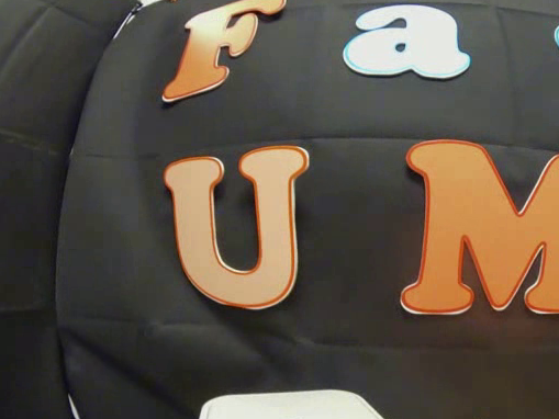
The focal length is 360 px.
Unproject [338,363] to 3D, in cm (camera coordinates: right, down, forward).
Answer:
(9.7, 31.8, 58.0)

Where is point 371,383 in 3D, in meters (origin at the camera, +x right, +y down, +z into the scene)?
(0.155, 0.362, 0.557)

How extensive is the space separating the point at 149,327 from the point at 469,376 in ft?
2.182

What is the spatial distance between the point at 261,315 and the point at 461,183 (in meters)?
0.445

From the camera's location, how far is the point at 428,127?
1.806 feet

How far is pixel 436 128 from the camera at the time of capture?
54.6 centimetres

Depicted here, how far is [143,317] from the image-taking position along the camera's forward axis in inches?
27.86

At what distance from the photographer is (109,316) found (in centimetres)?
70.4

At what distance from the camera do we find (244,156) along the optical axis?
651 mm

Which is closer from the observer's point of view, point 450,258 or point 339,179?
point 450,258

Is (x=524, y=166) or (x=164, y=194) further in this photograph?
(x=164, y=194)

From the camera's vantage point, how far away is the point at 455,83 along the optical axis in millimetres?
552

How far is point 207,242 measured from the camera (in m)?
0.677

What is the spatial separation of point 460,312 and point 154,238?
62.6 cm

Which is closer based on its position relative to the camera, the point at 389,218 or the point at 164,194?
the point at 389,218

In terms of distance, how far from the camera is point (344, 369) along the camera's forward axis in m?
0.576

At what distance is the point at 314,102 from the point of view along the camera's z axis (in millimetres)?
622

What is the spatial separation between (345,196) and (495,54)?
43.7 centimetres

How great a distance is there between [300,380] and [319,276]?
247mm

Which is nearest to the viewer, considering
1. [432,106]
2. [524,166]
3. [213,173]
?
[524,166]

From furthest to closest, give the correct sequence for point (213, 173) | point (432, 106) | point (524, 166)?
point (213, 173) > point (432, 106) > point (524, 166)

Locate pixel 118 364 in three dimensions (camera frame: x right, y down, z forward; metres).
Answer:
(-0.413, 0.375, 0.701)

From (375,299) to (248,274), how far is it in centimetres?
23.5
